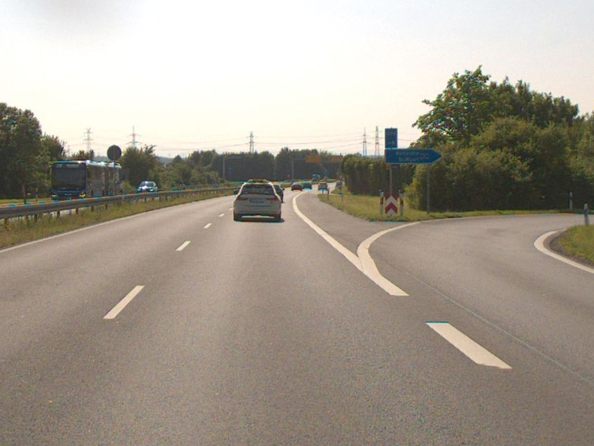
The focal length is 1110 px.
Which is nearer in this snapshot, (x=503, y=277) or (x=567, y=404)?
(x=567, y=404)

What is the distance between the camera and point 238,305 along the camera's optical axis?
45.7ft

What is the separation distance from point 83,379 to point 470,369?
10.5 ft

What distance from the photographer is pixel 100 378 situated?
8.64 metres

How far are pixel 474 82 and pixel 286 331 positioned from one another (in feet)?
218

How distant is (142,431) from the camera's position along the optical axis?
6916mm

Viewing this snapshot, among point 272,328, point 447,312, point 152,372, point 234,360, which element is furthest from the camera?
point 447,312

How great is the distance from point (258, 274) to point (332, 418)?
11.3m

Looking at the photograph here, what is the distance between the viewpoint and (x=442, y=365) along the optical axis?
9.45 metres

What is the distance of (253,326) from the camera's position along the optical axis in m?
11.9

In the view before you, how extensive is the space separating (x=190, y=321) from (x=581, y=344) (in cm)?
414

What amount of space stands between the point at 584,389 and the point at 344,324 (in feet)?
12.8

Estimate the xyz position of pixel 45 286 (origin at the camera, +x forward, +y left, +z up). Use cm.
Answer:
(1597, 363, -87)

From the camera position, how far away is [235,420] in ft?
23.8

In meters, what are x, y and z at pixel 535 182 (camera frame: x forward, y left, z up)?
(64.28, -13.73, 2.21)

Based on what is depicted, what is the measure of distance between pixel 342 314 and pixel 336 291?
9.09 feet

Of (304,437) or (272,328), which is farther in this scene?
(272,328)

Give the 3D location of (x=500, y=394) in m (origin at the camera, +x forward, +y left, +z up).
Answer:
(8.28, -1.50, -1.20)

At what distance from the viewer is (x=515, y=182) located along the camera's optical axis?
63584mm

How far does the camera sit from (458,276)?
1874 centimetres

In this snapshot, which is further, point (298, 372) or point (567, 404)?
point (298, 372)

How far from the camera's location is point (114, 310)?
13092 mm

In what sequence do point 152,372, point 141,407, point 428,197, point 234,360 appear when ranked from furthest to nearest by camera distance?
point 428,197 → point 234,360 → point 152,372 → point 141,407
